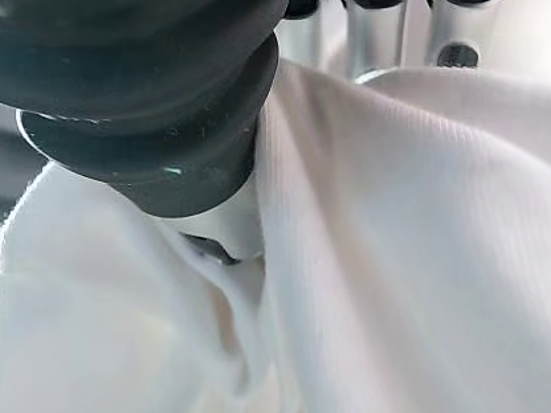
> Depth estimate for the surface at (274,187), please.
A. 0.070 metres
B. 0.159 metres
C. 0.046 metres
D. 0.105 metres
A
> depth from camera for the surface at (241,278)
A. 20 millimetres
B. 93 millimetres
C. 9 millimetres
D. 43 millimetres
B
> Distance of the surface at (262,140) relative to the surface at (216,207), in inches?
0.6 inches.
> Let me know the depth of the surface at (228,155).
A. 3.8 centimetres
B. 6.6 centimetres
B
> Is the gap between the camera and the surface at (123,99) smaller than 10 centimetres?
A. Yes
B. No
A
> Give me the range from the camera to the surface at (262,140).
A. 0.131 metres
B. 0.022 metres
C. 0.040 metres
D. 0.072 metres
D
